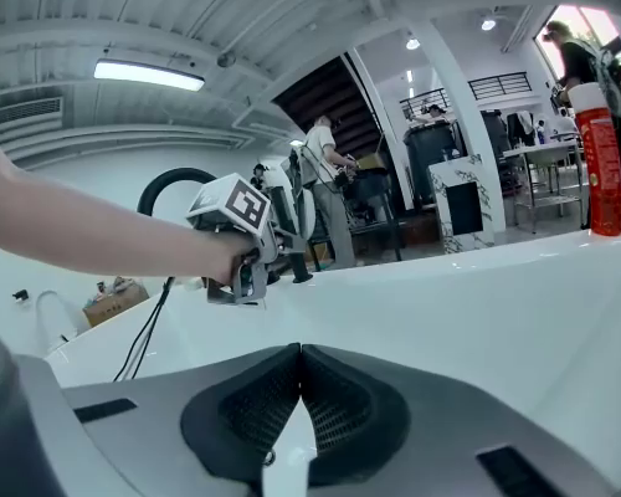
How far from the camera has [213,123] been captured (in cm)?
417.4

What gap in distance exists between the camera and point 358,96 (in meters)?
4.088

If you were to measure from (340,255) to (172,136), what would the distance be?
4430 mm

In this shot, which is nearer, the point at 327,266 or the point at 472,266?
the point at 472,266

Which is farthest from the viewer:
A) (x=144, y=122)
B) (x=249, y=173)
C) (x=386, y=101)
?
(x=249, y=173)

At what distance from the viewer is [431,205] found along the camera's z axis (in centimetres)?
308.1

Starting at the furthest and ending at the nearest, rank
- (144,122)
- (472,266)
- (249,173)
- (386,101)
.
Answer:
(249,173) > (386,101) > (144,122) > (472,266)

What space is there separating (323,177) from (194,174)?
6.785 feet

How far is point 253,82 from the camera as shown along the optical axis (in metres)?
3.355

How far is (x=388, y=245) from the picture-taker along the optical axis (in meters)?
3.457

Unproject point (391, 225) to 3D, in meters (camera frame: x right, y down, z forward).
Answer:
(1.203, -0.334, 2.674)

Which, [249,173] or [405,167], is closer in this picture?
[405,167]

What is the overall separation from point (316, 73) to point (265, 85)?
123.7 centimetres

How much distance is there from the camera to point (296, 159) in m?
2.369

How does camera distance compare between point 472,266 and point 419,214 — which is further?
point 419,214

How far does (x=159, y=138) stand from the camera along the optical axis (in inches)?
126.13

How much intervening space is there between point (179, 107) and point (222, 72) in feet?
4.241

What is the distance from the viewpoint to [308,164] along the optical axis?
7.634 feet

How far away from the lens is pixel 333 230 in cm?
258.6

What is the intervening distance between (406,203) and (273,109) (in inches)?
160.86

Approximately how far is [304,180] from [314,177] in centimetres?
14.1

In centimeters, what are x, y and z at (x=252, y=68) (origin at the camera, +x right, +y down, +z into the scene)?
(-110.6, -360.1, 277.7)

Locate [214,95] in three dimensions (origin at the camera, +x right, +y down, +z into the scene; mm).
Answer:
(-2119, -3451, 3186)
